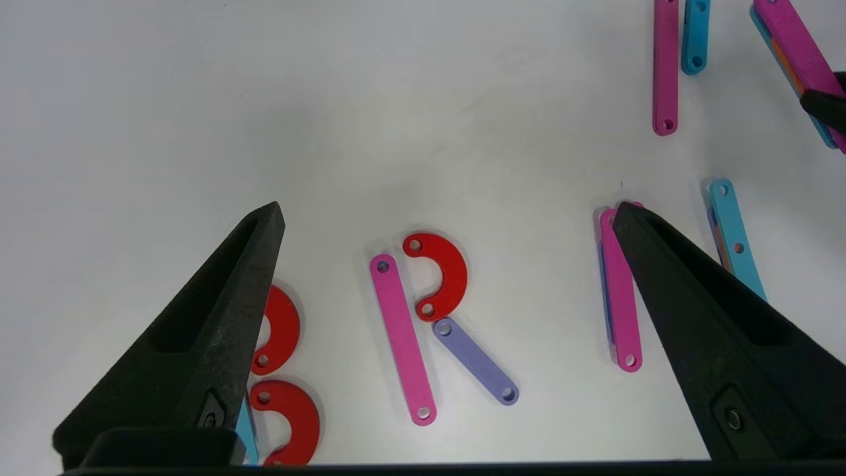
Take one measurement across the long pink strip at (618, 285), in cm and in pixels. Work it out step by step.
True size ≈ 13.1 cm
Endpoints: (609, 209), (630, 371)
Size in pixels = sqrt((630 - 609)^2 + (371 - 209)^2) = 163 px
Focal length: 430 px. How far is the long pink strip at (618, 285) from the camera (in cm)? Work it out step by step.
Distance = focal length * true size / size in pixels = 430 * 13.1 / 163 = 34.6 cm
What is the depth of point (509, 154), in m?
0.349
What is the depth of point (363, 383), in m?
0.325
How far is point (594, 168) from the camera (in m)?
0.355
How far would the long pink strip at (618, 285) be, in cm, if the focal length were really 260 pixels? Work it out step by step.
Distance = focal length * true size / size in pixels = 260 * 13.1 / 163 = 20.9 cm
